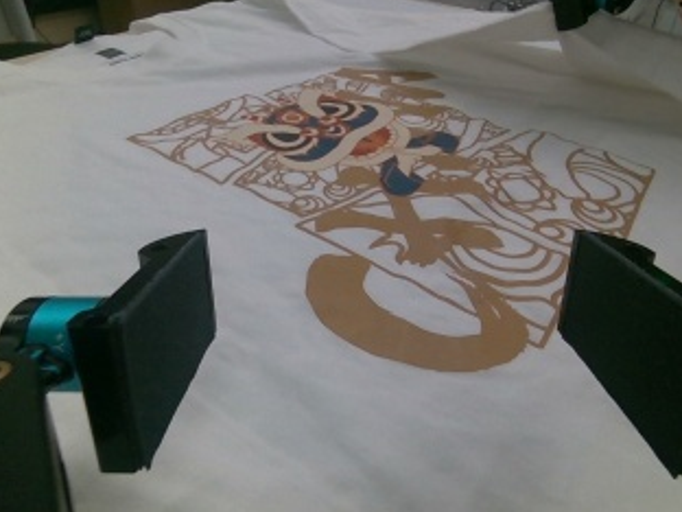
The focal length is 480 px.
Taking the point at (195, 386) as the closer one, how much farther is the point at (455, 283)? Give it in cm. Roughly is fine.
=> 4 cm
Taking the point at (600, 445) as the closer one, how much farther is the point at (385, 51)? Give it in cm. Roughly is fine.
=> 23 cm
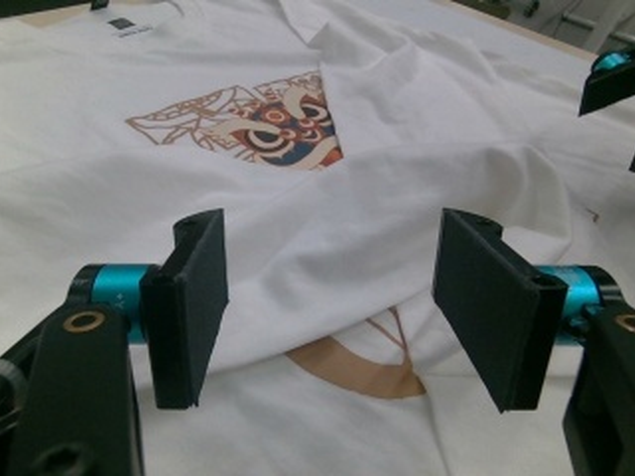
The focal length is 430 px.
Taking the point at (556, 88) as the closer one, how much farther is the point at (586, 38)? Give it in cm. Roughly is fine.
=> 230 cm
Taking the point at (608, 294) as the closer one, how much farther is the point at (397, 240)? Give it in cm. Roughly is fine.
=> 13 cm
